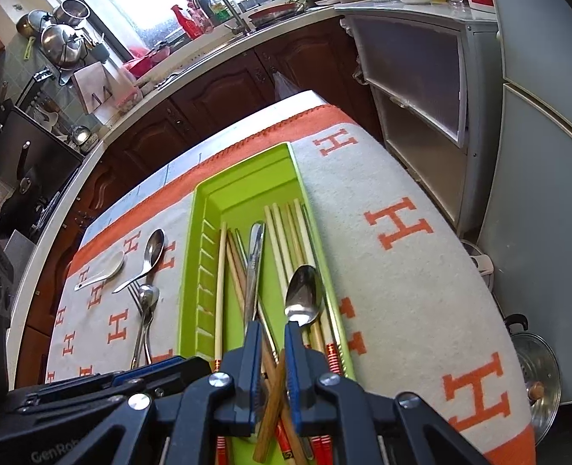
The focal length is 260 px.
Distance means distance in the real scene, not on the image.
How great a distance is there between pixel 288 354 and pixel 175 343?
0.596ft

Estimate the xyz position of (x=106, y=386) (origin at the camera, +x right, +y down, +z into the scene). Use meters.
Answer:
(-0.111, 0.093, 0.112)

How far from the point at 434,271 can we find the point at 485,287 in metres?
0.044

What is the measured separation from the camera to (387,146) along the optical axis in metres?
1.073

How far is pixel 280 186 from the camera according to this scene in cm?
29.3

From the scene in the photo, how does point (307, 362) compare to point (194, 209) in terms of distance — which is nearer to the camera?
point (307, 362)

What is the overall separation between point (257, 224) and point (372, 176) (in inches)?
4.99

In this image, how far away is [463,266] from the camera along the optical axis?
6.40 inches

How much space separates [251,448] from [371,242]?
0.185 m

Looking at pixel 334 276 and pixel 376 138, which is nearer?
pixel 334 276

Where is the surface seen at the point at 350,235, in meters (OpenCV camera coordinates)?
(0.055, 0.002, 0.220)

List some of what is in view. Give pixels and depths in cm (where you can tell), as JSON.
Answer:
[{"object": "kitchen counter", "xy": [220, 57], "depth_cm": 77.4}, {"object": "large steel spoon", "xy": [256, 244], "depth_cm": 24.5}, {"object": "small spoon", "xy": [305, 295], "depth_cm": 18.0}, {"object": "lime green tray", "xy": [246, 167], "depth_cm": 27.9}, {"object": "steel pot", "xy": [540, 368]}]

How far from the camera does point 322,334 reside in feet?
0.564

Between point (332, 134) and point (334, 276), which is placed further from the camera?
point (332, 134)

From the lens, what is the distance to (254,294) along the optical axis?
21.0 cm

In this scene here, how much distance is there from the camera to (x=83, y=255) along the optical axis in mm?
470

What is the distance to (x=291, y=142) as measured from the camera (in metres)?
0.346

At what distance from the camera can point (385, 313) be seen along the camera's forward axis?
0.168 m
